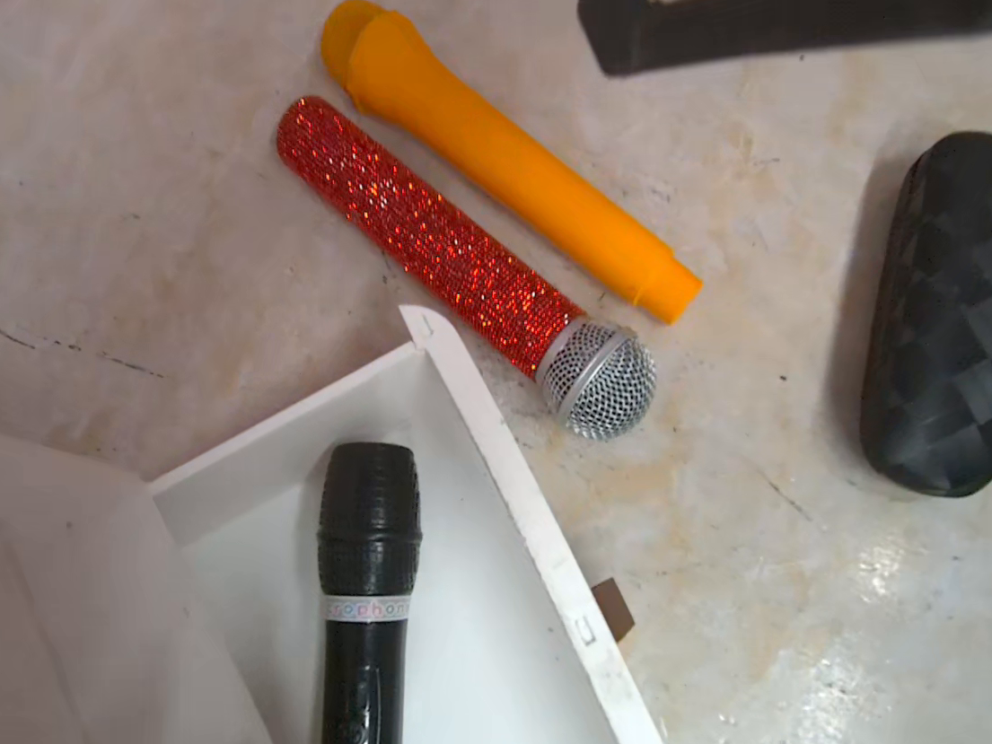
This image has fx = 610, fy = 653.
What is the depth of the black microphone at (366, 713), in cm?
24.3
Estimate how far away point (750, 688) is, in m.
0.27
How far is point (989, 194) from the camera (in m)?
0.27
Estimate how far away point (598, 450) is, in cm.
29.4
